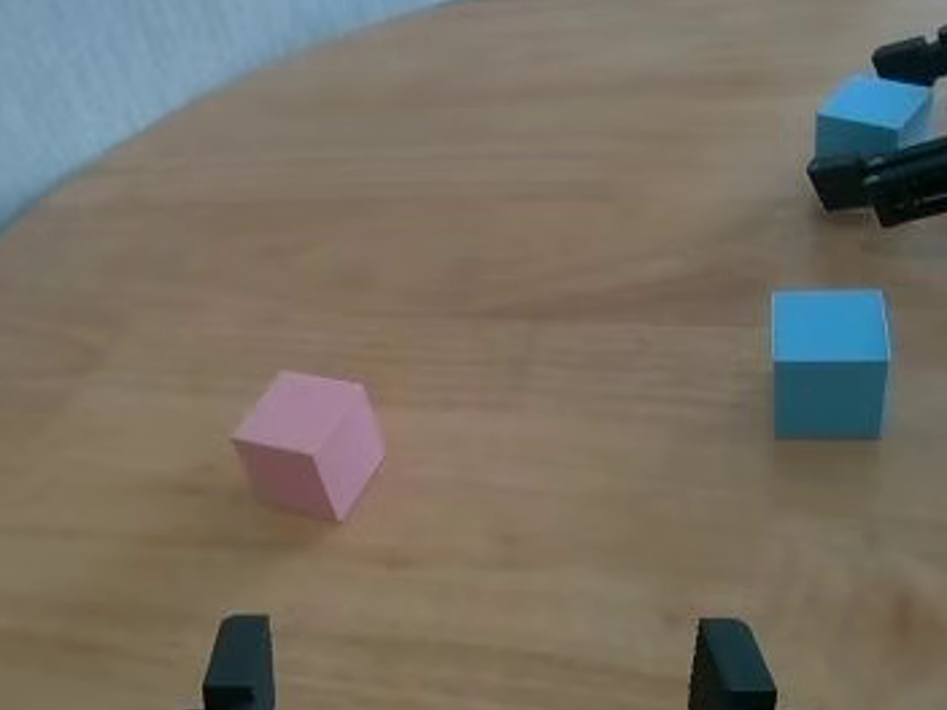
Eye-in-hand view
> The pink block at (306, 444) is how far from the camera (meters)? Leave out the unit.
0.302
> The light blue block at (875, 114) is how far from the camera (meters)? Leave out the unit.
0.367
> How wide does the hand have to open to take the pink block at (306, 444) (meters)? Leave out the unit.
0.041
